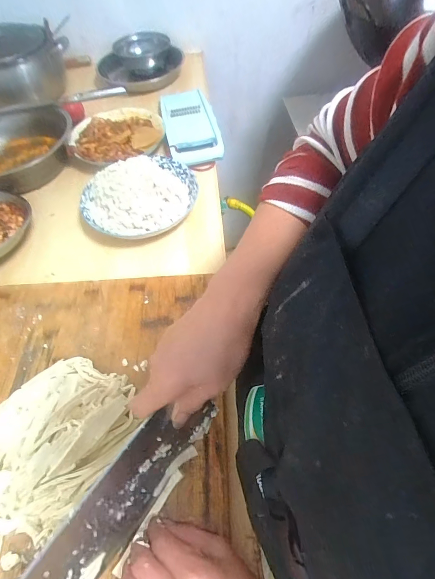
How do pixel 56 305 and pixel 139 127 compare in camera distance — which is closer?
pixel 56 305

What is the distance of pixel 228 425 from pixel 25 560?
22.8cm

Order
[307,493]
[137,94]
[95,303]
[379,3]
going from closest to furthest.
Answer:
[307,493] < [95,303] < [379,3] < [137,94]

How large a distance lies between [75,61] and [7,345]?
1004mm

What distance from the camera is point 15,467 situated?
1.144ft

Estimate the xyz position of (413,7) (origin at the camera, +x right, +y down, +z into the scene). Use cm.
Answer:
(43.1, -62.2, 75.6)

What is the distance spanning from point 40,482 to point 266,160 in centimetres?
119.7

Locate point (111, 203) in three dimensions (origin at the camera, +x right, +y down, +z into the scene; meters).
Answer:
(-0.173, -0.141, 0.562)

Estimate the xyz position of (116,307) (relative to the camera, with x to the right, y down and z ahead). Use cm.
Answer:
(-14.1, 2.5, 48.0)

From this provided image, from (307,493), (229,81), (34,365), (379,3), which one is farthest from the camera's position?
(229,81)

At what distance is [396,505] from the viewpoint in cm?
14.0

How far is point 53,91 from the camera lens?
34.81 inches

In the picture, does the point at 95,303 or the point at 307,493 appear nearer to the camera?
the point at 307,493

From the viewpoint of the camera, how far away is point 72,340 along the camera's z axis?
453mm

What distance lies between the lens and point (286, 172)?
1.053ft

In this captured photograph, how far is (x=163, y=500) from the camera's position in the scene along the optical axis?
1.118 feet

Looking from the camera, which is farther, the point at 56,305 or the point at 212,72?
the point at 212,72

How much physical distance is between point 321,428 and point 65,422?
26.7cm

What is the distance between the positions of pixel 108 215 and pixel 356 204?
18.09 inches

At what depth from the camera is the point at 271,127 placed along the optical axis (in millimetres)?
1143

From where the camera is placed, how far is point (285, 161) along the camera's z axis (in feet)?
1.083

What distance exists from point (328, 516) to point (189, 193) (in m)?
0.544

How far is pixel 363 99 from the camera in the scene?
0.892ft
